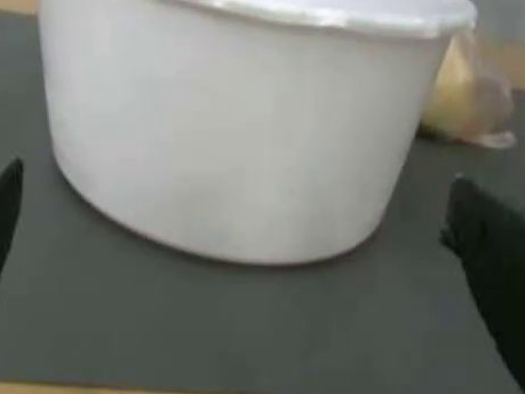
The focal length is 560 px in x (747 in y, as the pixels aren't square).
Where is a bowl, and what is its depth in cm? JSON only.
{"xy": [237, 92], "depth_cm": 20.4}
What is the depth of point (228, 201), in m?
0.227
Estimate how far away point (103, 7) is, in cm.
20.9
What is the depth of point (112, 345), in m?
0.197
